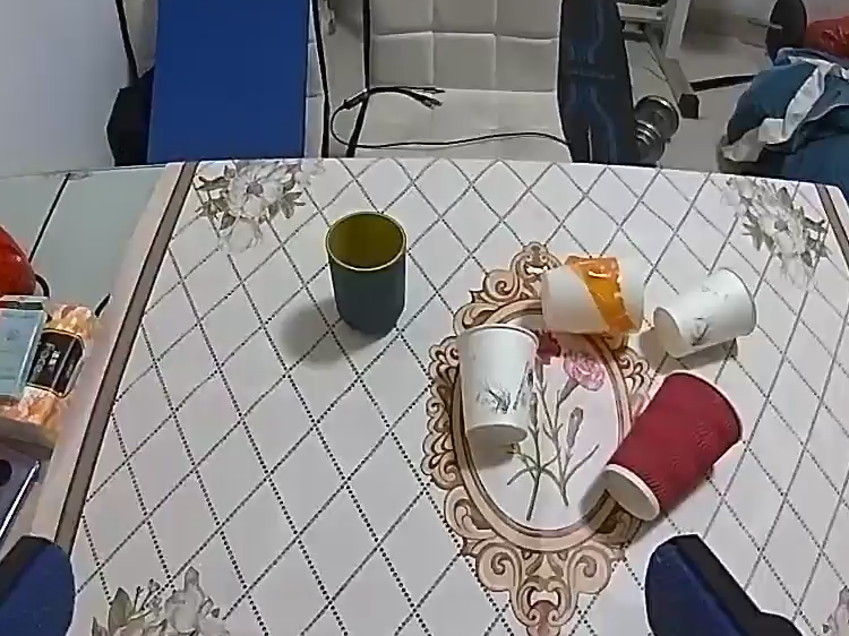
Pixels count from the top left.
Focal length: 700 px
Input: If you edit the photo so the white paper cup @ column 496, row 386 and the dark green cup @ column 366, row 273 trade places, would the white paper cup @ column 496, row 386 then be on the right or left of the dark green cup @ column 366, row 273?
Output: left
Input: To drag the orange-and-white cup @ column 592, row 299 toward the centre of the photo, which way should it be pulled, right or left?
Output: left
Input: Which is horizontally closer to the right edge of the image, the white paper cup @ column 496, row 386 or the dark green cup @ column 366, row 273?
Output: the white paper cup
